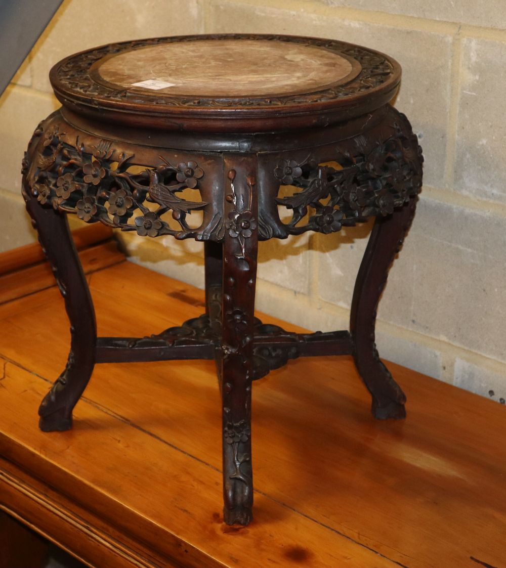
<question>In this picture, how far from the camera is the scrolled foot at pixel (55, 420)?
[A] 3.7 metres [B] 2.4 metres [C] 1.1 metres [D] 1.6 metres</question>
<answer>[D] 1.6 metres</answer>
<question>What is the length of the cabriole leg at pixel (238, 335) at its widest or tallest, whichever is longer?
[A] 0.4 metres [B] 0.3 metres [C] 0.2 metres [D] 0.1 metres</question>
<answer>[A] 0.4 metres</answer>
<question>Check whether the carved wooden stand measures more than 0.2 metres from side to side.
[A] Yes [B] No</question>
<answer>[A] Yes</answer>
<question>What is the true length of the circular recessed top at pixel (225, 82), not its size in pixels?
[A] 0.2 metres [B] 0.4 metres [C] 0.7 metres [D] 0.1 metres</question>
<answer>[B] 0.4 metres</answer>
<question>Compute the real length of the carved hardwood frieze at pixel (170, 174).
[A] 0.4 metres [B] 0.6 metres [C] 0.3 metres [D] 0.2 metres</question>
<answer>[A] 0.4 metres</answer>
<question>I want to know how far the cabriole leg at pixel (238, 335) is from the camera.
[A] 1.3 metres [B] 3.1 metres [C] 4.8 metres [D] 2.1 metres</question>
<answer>[A] 1.3 metres</answer>
